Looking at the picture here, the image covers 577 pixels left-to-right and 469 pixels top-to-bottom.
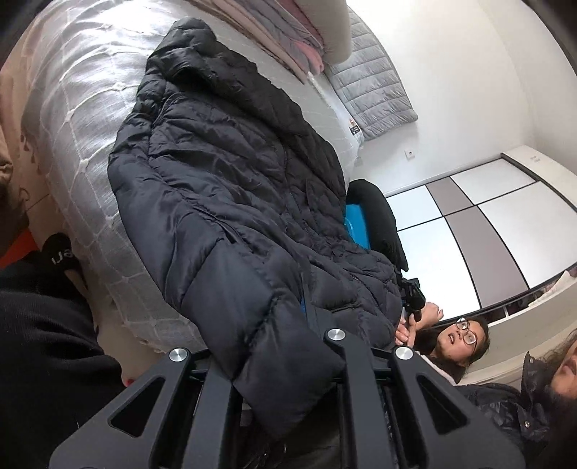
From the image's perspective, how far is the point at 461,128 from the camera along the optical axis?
61.51 inches

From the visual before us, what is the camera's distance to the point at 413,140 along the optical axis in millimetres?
1857

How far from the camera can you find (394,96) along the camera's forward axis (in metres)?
1.613

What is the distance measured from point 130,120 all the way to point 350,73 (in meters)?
2.141

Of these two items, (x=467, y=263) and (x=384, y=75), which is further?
(x=384, y=75)

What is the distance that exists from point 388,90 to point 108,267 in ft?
7.495

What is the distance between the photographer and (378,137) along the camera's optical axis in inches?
77.82

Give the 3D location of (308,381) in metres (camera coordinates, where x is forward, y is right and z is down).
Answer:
(0.063, 0.007, 0.049)

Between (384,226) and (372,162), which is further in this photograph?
(372,162)

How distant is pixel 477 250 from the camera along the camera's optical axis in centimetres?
100.1

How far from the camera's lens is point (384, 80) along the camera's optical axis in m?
1.553

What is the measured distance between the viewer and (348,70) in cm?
159.2

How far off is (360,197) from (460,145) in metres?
1.900

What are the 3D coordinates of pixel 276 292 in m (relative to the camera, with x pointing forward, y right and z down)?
(0.082, -0.004, 0.021)

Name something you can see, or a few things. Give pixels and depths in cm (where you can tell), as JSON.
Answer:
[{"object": "grey bedspread", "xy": [83, 119]}, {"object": "white-and-grey panelled wardrobe", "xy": [468, 223], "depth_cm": 122.7}, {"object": "black slipper", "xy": [58, 252]}, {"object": "blue plastic stool", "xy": [356, 225], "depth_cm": 82.8}, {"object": "black quilted puffer coat", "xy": [230, 173]}]

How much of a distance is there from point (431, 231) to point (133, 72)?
180.9cm

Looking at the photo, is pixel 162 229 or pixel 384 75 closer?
pixel 162 229

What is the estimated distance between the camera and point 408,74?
148.4cm
